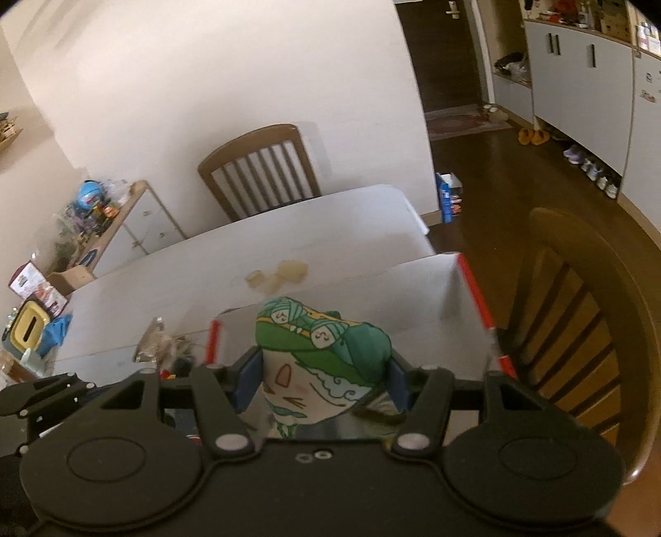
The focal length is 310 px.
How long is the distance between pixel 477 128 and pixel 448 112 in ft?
1.368

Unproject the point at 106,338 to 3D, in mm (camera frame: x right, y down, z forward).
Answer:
(-519, 132, 587)

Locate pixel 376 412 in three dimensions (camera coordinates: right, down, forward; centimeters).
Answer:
(5.2, 13.3, 29.4)

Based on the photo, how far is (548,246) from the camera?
41.8 cm

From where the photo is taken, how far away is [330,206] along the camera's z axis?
1.976ft

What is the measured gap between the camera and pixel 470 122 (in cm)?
218.9

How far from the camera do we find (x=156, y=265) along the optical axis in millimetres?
707

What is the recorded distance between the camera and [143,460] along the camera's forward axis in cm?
4.4

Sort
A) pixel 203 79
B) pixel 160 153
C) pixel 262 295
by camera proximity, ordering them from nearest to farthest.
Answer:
pixel 262 295 < pixel 203 79 < pixel 160 153

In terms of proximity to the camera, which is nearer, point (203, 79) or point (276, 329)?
point (276, 329)

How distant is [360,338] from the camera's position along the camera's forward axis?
12.7 centimetres

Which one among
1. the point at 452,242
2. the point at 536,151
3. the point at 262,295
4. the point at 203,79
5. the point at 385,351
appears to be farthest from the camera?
the point at 536,151

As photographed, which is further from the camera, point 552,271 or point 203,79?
point 552,271

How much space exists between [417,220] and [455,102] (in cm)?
268.0

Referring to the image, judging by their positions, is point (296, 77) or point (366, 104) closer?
point (296, 77)

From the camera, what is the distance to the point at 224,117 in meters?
1.088

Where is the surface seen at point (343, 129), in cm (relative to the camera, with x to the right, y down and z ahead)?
(7.5, -64.2, 117.1)

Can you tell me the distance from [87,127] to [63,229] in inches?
19.62

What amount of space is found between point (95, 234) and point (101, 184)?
1.028 ft

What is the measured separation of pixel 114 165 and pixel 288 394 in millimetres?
1558

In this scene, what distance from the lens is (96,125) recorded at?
0.984 metres

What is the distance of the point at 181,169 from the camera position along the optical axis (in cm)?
123.3

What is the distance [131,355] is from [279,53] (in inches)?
43.49
